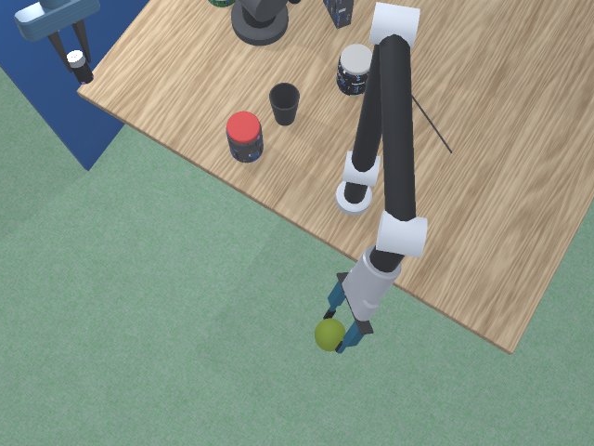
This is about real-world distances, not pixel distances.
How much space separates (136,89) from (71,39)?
542 millimetres

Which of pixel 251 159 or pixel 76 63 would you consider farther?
pixel 251 159

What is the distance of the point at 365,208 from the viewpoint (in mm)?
1486

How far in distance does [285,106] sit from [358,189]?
0.325 m

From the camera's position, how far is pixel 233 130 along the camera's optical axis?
1438 mm

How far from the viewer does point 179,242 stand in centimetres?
245.1

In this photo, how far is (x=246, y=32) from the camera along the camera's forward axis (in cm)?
161.2

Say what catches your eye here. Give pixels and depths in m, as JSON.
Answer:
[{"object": "jar", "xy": [244, 137], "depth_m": 1.434}, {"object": "battery", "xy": [80, 67], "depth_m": 1.293}, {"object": "cup", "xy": [284, 100], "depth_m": 1.557}]

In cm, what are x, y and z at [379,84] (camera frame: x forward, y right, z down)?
(110.1, 13.8, -23.3)

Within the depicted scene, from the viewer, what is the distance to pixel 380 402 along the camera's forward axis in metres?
2.288

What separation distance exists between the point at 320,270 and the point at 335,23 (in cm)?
103.1

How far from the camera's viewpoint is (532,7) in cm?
167.7

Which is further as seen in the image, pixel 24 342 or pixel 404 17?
pixel 24 342

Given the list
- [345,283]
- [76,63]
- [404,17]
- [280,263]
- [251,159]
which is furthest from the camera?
[280,263]

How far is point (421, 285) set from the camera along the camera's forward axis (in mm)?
1465

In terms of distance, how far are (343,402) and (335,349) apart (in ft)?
3.760

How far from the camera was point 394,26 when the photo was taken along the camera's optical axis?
99.4cm

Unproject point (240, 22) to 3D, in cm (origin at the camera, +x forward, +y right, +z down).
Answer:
(161.9, -13.9, -49.6)
